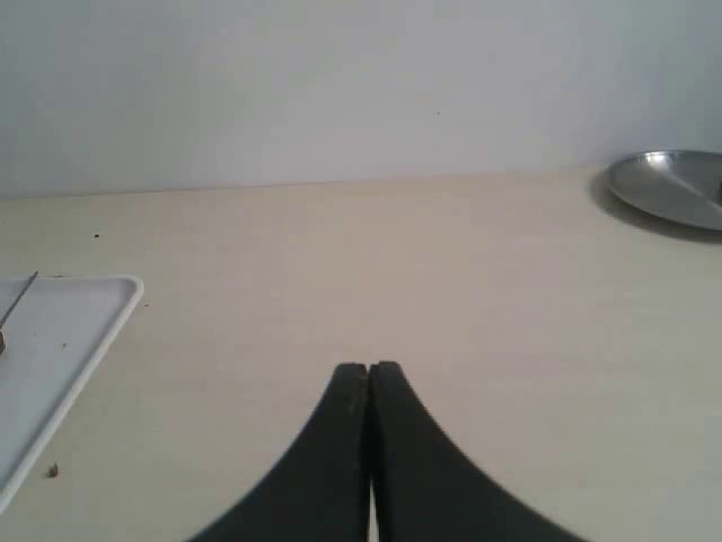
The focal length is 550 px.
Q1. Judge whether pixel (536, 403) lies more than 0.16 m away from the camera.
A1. yep

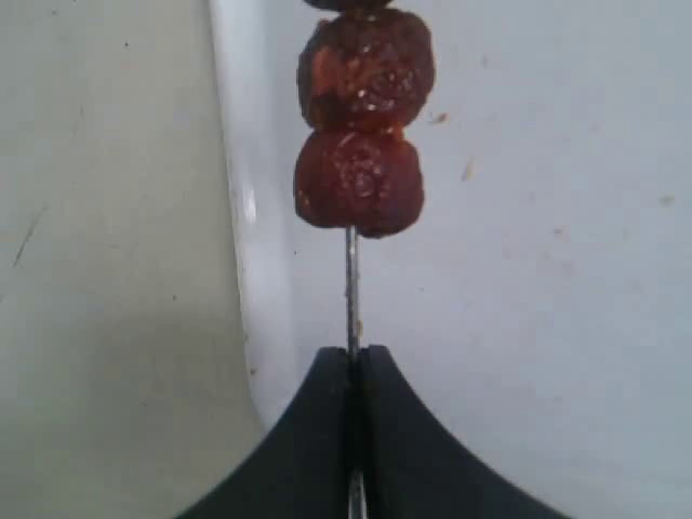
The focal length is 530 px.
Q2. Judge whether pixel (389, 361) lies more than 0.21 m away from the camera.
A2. nope

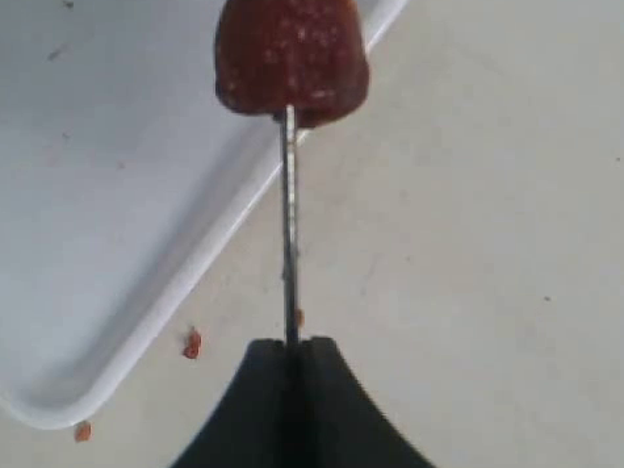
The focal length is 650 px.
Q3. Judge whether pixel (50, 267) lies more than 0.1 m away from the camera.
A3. yep

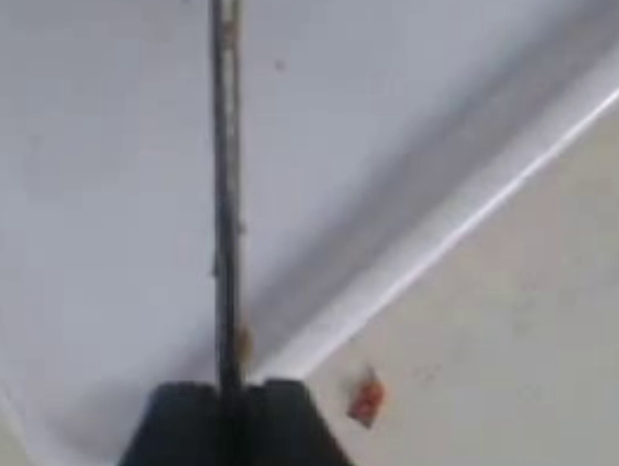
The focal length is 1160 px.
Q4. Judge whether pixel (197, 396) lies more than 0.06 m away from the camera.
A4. yep

